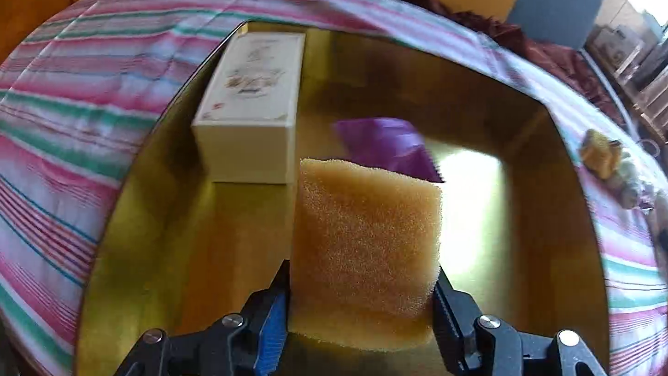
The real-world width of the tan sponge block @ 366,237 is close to 54 millimeters.
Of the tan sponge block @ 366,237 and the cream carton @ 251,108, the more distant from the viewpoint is the cream carton.
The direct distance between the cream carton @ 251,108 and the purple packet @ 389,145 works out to 81 millimeters.
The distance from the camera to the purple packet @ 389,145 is 165 millimeters.
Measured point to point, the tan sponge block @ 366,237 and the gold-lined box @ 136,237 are 112 millimeters apart.
